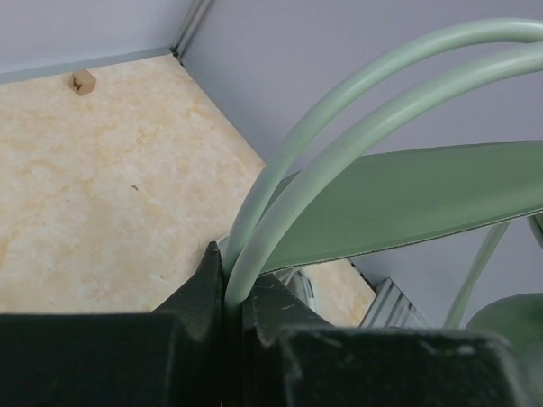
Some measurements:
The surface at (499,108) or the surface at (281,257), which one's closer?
surface at (281,257)
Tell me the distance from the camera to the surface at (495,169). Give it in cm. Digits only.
11.2
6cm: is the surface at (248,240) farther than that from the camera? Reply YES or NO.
YES.
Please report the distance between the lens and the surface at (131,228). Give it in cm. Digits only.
58.6
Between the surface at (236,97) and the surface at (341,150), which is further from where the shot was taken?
surface at (236,97)
